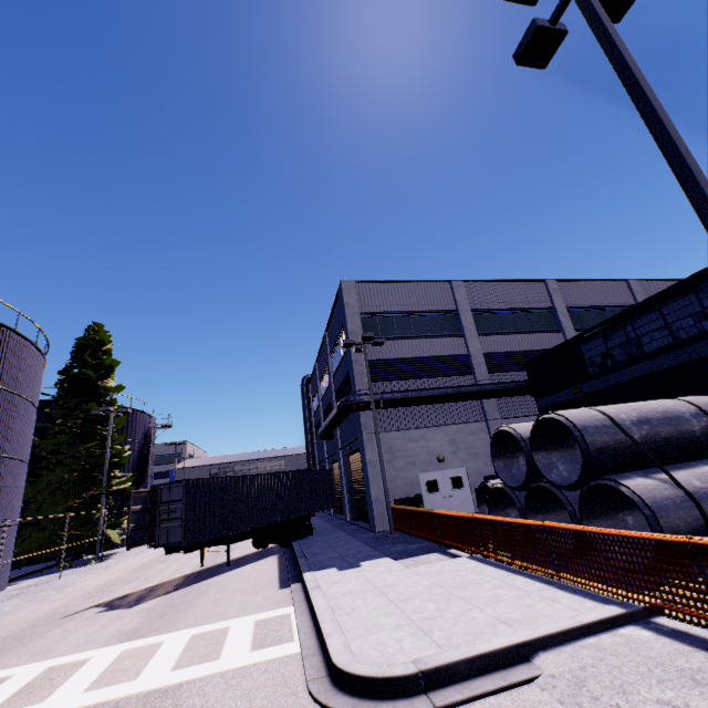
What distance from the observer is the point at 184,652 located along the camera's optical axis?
23.7 ft

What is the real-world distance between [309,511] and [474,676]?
16730mm

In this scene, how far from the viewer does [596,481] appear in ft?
27.6

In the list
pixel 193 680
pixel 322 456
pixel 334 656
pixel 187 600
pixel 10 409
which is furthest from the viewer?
pixel 322 456

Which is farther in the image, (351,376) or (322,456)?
(322,456)

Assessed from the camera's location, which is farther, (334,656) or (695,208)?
(334,656)

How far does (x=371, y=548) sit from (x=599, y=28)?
1542 centimetres

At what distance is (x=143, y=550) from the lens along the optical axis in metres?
26.9

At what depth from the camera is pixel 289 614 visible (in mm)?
8531

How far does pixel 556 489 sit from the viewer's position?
9680 mm

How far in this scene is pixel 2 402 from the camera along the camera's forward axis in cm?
1712

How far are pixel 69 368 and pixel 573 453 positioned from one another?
33.7 meters

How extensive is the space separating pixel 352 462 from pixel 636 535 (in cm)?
2077

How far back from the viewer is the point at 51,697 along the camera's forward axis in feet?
20.1

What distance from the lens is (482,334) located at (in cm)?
2438

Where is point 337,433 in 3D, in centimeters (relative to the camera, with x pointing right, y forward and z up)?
(-126, 2772, -619)

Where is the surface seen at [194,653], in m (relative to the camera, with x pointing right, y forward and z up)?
(-3.21, 7.10, -6.00)

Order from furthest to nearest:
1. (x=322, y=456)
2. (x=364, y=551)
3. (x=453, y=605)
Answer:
1. (x=322, y=456)
2. (x=364, y=551)
3. (x=453, y=605)

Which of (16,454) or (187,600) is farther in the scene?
(16,454)

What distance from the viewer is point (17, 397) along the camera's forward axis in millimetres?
18125

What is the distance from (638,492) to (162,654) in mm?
10540

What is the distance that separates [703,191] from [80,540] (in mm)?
34241

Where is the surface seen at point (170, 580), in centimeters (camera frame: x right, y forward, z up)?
(-754, 1457, -931)
